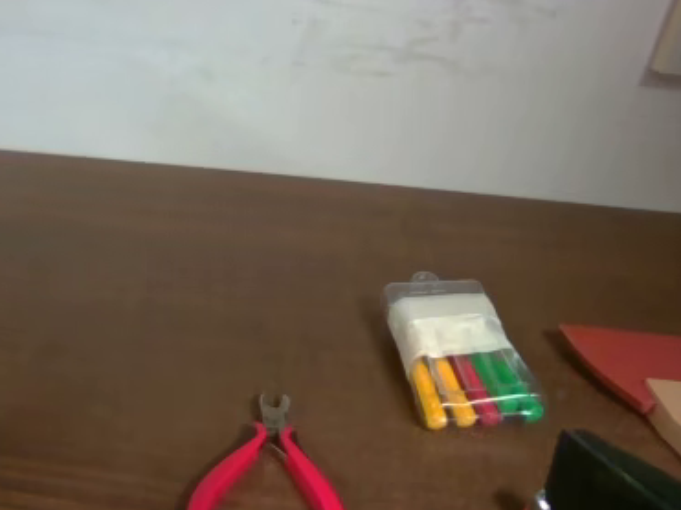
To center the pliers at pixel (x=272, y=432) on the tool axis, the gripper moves 0.7 cm right and 15.0 cm down.
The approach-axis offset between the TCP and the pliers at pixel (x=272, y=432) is 16.9 cm.
